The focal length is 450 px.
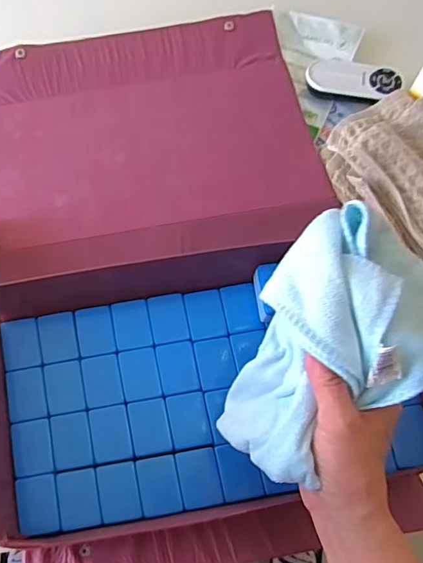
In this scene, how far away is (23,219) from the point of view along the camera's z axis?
0.478 meters

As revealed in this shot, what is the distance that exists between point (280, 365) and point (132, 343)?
0.155 m

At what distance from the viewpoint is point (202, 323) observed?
0.439m

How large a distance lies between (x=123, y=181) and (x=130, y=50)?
20.5 centimetres

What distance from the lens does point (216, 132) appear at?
55.9cm

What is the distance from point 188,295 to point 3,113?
1.060ft

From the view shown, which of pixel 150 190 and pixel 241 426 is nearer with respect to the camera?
pixel 241 426

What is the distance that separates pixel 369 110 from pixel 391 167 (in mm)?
102

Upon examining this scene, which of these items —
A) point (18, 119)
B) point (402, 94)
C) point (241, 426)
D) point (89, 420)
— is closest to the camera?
point (241, 426)

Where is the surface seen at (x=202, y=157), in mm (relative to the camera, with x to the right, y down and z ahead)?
(-16, -130, 537)

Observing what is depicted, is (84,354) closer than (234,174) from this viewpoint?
Yes

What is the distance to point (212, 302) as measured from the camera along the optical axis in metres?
0.451

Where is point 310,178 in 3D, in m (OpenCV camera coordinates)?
(0.101, -0.104, 0.540)

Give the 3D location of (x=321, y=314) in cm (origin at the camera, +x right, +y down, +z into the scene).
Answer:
(6.5, 2.3, 28.9)

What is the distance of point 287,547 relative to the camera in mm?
355

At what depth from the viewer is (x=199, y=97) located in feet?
1.926

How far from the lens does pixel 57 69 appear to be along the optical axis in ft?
1.927

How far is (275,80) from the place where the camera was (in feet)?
2.027

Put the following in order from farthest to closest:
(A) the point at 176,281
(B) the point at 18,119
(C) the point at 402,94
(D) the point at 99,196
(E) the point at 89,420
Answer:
(C) the point at 402,94
(B) the point at 18,119
(D) the point at 99,196
(A) the point at 176,281
(E) the point at 89,420

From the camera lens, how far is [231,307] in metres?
0.450

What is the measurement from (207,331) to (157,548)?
204mm

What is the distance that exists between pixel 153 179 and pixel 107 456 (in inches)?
11.68

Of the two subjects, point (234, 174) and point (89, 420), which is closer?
point (89, 420)
